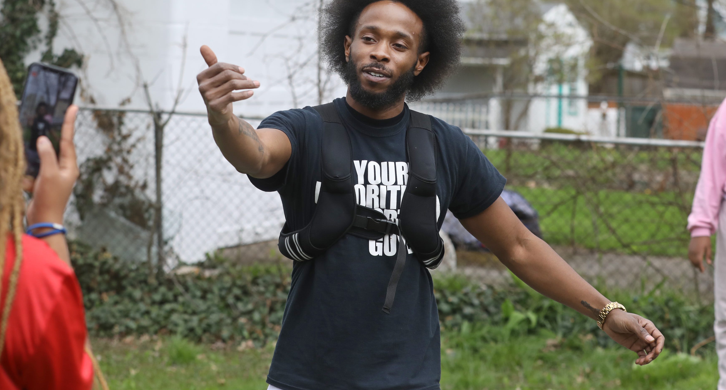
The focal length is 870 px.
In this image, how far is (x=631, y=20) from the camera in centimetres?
2740

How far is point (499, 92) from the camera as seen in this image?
74.8 ft

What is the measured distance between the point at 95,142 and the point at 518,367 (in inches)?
165

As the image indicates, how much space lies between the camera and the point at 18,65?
7.78 meters

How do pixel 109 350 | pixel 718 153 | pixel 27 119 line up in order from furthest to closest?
1. pixel 109 350
2. pixel 718 153
3. pixel 27 119

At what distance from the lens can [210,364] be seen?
6186 mm

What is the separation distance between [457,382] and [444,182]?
11.0 ft

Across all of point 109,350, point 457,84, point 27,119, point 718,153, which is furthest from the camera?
point 457,84

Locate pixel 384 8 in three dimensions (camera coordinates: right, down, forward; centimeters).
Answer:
(7, -63, 295)

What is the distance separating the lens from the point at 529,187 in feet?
27.5

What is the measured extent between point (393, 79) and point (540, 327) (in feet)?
14.5

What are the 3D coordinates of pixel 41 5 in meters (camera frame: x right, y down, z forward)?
(-2.88, -1.70, 7.76)

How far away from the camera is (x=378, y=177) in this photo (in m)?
2.70

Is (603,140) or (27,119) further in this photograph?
(603,140)

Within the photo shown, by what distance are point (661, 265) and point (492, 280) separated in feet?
5.09

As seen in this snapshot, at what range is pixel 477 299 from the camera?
7.04 m

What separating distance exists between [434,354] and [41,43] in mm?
6230

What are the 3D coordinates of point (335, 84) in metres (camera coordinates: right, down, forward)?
(-0.25, -1.02, 8.04)

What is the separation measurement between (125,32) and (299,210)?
556cm

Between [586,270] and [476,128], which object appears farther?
[476,128]

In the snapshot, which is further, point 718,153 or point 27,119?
point 718,153

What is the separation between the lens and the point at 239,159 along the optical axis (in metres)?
2.44

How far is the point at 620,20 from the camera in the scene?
27.7 metres
